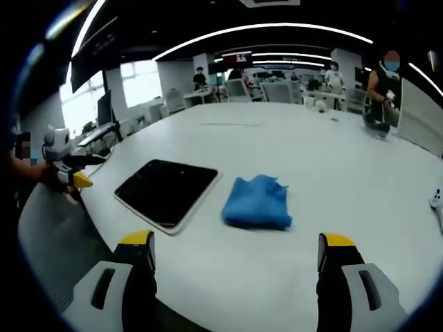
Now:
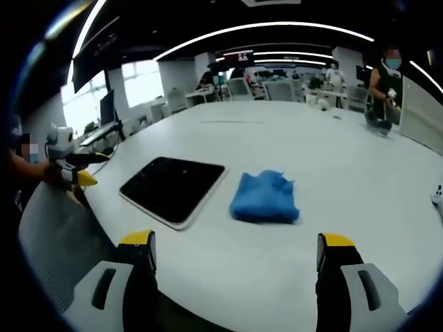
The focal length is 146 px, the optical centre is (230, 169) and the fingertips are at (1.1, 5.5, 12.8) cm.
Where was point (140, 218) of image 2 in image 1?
[134, 221]
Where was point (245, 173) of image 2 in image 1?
[238, 178]
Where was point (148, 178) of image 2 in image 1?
[144, 180]
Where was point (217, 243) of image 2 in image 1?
[209, 248]
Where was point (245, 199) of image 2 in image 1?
[237, 205]
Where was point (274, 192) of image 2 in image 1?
[267, 198]
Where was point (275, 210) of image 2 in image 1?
[267, 217]
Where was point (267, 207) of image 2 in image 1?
[259, 213]
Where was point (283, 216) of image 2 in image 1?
[275, 223]
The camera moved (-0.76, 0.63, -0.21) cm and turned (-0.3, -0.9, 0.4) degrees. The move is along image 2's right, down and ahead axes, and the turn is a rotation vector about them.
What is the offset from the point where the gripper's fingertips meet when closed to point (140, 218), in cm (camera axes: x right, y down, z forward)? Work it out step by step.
Same point in image 1: (134, 221)
Lens distortion: too large to triangulate
Depth by eye ≈ 20.9 cm
Right of the camera ≈ -15.7 cm
Down from the camera ≈ 8.5 cm
From the fingertips = (right, down, depth) − fingertips = (-15.7, 8.5, 20.9) − (1.1, 5.5, 12.8) = (-16.8, 3.0, 8.1) cm
Between the fingers? no
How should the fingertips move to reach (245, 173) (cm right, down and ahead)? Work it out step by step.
Same point in image 1: (238, 178)
Lens distortion: small
Without the rotation = (238, 178) rotated by (0.3, 0.9, -0.4) degrees = (240, 177)
Shift in x = 240 − 245 = -5 px, too small to triangulate
Depth by eye ≈ 25.9 cm
Right of the camera = (x − centre x) × depth ÷ focal length = (245 − 230) × 25.9 ÷ 146 = 2.7 cm
Down from the camera = (y − centre y) × depth ÷ focal length = (173 − 169) × 25.9 ÷ 146 = 0.7 cm
From the fingertips = (right, down, depth) − fingertips = (2.7, 0.7, 25.9) − (1.1, 5.5, 12.8) = (1.6, -4.8, 13.1) cm
Between the fingers? no
